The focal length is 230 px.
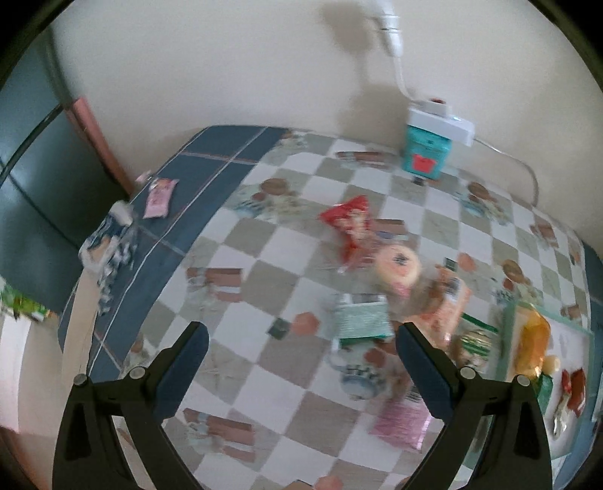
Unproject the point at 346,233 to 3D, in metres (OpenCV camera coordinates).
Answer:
(0.057, -0.032, 0.280)

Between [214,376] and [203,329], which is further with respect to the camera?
[214,376]

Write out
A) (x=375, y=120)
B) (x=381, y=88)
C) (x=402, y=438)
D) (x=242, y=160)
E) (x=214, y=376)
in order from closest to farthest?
1. (x=402, y=438)
2. (x=214, y=376)
3. (x=381, y=88)
4. (x=375, y=120)
5. (x=242, y=160)

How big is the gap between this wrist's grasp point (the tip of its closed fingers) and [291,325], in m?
0.141

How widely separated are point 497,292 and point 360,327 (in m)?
0.225

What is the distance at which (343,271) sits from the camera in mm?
293

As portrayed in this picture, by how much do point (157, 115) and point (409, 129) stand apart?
0.807 m

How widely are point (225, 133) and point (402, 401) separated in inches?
25.69

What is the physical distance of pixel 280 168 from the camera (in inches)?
16.06

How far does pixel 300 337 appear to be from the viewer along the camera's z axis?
25.6cm

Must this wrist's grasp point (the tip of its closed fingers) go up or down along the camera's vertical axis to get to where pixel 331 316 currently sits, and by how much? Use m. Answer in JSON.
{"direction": "down", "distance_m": 0.032}

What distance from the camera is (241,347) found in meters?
0.256

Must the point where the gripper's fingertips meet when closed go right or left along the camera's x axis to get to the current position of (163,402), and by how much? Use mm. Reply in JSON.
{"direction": "left", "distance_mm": 47}

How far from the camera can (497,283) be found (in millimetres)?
250

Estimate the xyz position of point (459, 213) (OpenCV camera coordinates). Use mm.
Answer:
(269, -77, 319)

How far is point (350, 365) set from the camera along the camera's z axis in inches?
9.20

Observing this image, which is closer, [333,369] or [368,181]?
[333,369]

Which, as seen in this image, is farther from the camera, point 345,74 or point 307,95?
point 307,95

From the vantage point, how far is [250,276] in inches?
11.92

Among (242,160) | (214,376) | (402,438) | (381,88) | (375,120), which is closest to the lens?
(402,438)

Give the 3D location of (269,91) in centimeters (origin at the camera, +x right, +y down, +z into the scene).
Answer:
(-7.0, -37.6, 41.8)

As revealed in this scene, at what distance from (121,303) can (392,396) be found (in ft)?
1.377

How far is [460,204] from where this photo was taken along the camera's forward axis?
327 millimetres

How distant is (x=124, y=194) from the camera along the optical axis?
1.106 meters

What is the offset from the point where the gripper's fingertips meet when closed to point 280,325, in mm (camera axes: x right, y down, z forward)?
(-23, 44, 135)

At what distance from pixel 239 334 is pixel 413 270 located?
0.218 m

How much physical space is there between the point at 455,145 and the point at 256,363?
500 millimetres
